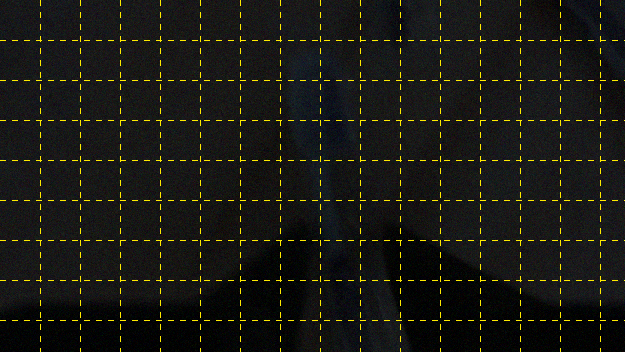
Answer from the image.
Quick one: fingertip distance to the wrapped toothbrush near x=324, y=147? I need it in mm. about 35 mm
